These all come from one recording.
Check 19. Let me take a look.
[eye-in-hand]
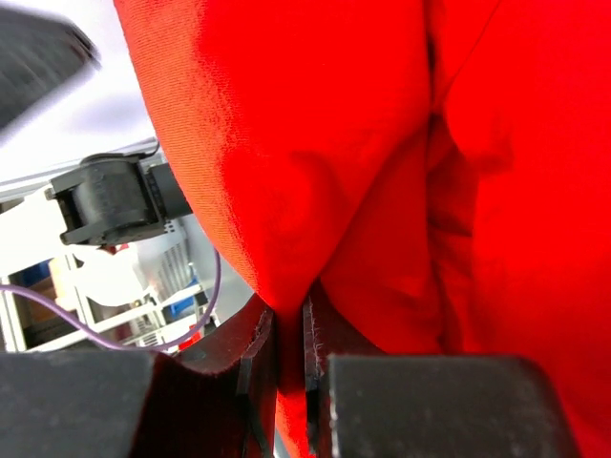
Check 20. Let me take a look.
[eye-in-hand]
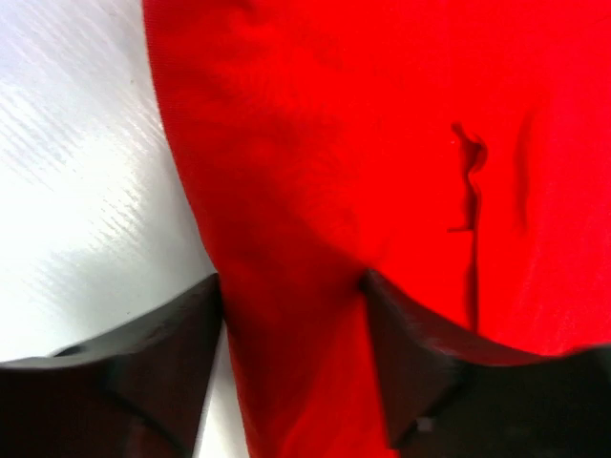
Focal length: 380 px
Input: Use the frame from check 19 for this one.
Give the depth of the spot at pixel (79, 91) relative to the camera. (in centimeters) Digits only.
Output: 59.0
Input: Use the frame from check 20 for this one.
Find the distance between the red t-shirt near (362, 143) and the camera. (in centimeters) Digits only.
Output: 13.3
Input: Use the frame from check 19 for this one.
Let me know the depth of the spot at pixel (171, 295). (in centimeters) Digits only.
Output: 91.1
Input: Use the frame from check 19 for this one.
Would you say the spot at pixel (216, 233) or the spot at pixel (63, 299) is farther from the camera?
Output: spot at pixel (63, 299)
